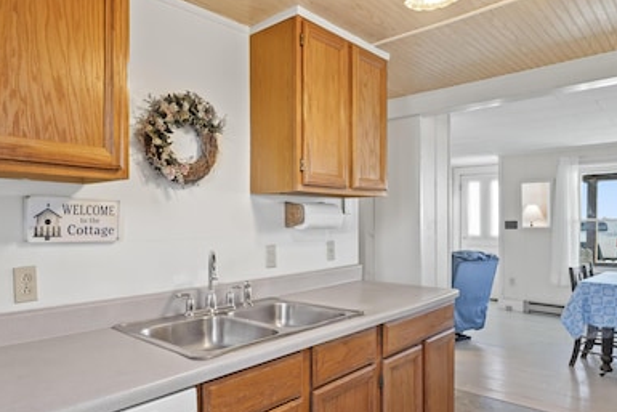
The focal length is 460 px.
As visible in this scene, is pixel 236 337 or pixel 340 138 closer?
pixel 236 337

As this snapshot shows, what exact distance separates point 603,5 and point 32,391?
2.69 meters

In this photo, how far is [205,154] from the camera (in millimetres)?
2037

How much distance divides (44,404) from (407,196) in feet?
9.82

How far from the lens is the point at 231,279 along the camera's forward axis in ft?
7.16

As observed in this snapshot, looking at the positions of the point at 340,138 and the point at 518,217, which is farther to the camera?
the point at 518,217

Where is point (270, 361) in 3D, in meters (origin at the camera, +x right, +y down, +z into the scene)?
(-0.13, 0.49, 1.44)

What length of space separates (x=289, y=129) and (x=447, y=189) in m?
2.10

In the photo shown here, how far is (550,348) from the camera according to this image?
4703 millimetres

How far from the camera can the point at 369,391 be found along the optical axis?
1.87 m

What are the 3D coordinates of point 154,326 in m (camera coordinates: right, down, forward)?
(-0.58, 0.45, 1.69)

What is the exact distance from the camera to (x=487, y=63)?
2985 millimetres

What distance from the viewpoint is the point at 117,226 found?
5.70 feet

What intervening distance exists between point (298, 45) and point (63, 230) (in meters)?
1.29

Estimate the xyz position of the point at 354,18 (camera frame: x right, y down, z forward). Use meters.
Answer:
(0.21, -0.90, 2.31)

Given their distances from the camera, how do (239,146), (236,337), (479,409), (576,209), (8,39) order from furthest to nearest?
(576,209) → (479,409) → (239,146) → (236,337) → (8,39)

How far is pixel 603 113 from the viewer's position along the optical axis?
4.45 m

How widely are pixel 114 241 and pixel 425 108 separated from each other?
2577 mm

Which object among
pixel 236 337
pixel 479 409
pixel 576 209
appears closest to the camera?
pixel 236 337

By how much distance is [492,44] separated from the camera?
2.68 meters

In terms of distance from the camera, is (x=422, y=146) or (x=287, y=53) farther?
(x=422, y=146)

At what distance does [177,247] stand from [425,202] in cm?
218

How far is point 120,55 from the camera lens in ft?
4.73
